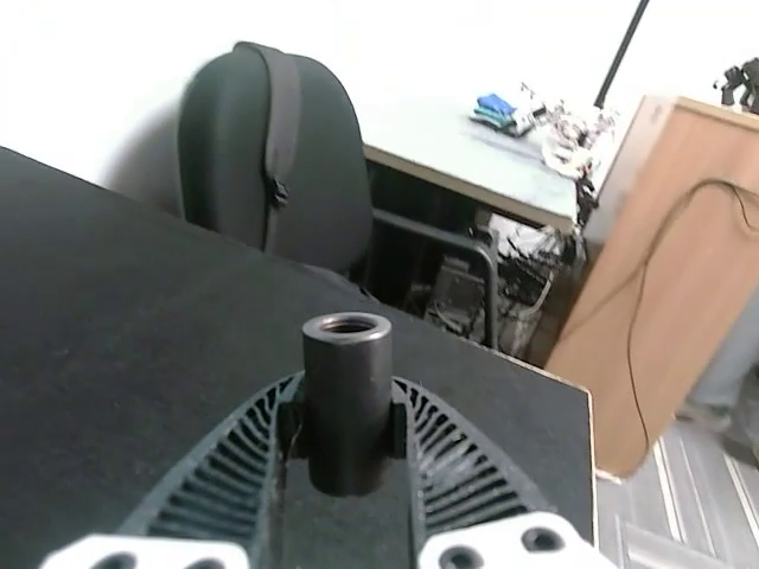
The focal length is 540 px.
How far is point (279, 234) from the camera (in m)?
0.623
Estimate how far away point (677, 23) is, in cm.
154.2
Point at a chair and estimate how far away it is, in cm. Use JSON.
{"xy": [273, 154], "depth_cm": 58.6}
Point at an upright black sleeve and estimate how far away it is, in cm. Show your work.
Location: (346, 391)
Edge pixels: (305, 404), (390, 404)
Apparent size = 390 - 305 = 85 px
Physical size: about 1.8 cm
Distance = focal length * physical size / apparent size = 540 * 1.8 / 85 = 11.4 cm
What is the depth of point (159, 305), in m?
0.353
